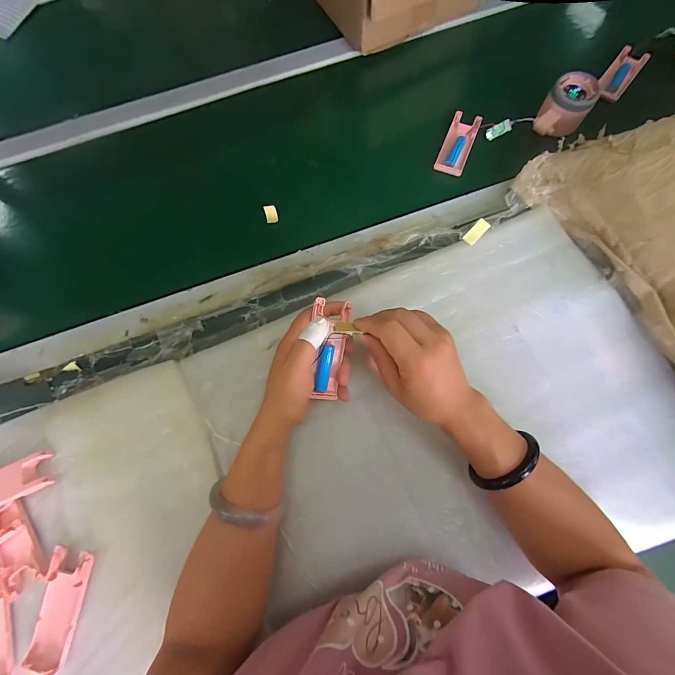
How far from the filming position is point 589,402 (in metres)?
0.366

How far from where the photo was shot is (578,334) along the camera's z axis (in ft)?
1.260

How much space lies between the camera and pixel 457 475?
0.363 m

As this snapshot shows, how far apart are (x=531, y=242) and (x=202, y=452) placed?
46.3 cm

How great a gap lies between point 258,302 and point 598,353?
15.79 inches

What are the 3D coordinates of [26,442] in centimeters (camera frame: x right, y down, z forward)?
(-35.4, 12.0, 38.0)

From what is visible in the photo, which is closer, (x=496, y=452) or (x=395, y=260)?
(x=496, y=452)

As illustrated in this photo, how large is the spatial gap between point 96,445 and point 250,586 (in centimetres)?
23.2

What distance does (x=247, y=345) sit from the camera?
40.6 centimetres

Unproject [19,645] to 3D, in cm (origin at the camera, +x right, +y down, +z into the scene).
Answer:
(-31.4, 30.4, 33.0)

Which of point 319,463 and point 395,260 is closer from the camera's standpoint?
point 319,463

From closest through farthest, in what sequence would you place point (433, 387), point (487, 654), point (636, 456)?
point (487, 654) < point (433, 387) < point (636, 456)

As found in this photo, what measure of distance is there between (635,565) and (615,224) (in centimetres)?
33.5

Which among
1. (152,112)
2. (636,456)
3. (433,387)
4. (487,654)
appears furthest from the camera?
(152,112)

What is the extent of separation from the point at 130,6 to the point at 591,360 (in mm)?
991

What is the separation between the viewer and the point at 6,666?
1.066 feet

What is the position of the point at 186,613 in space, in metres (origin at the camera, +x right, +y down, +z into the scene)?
(-0.127, 0.232, 0.280)

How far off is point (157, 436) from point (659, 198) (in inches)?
22.73

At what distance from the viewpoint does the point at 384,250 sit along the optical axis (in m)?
0.432

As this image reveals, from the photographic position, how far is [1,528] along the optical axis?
0.348 metres

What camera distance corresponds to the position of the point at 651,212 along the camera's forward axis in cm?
33.5

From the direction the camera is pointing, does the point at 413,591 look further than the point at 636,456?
No

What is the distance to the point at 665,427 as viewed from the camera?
349 millimetres
